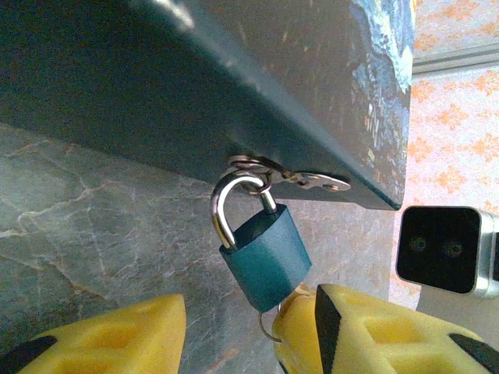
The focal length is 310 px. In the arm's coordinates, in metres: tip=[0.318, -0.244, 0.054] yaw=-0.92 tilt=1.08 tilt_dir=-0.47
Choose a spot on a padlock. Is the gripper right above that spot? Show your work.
Padlock: at (265, 253)
Spot straight below the gripper: (248, 300)
Offset right in the image ≈ 0.002 m
Offset up in the image ≈ 0.015 m
Image right, in the arm's axes = (cos(yaw), sin(yaw)) = (cos(-0.92), sin(-0.92)) = (0.606, -0.796)
Image up, in the arm's axes = (-sin(yaw), cos(yaw)) = (0.796, 0.606)
Move = offset right * image right + offset up * image up = 0.002 * (0.606, -0.796) + 0.015 * (0.796, 0.606) = (0.013, 0.007) m
Target = tip + move = (0.318, -0.244) + (0.013, 0.007) = (0.331, -0.237) m
Distance to move = sqrt(0.013^2 + 0.007^2) = 0.015 m
Lined up (within 0.02 m)? 0.015 < 0.02, so yes
